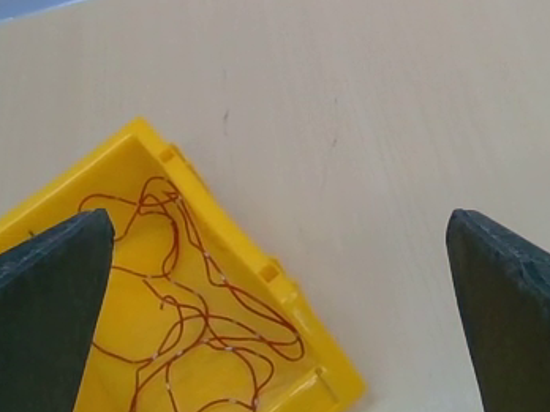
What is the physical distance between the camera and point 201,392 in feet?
1.112

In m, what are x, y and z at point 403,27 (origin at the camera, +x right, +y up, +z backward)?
(0.091, 0.126, -0.426)

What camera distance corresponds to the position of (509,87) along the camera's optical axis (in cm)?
38.5

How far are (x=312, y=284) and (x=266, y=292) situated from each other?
2.72 inches

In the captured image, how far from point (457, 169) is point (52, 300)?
29.3 cm

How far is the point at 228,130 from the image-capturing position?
1.372 feet

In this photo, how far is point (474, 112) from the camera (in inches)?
15.06

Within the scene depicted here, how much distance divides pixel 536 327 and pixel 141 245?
0.315 meters

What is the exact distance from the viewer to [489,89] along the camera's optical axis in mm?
388

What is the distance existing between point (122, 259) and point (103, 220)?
0.242 m

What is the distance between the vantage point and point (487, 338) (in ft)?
0.403

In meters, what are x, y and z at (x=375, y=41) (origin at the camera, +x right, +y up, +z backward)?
(0.071, 0.116, -0.425)

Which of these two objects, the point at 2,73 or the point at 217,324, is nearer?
the point at 217,324

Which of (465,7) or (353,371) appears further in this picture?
(465,7)

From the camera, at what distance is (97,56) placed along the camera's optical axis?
48.0 centimetres

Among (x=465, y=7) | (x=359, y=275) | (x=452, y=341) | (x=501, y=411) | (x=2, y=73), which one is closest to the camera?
(x=501, y=411)

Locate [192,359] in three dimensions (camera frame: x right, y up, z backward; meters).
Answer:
(-0.045, -0.083, -0.349)

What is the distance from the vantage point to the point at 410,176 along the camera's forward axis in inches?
14.69

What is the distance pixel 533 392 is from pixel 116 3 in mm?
480

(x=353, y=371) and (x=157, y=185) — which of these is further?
(x=157, y=185)

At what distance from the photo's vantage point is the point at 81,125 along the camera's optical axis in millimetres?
450

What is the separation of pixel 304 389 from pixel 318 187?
13.6 cm

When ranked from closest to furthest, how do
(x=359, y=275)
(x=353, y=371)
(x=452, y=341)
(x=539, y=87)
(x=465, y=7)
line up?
(x=353, y=371) < (x=452, y=341) < (x=359, y=275) < (x=539, y=87) < (x=465, y=7)
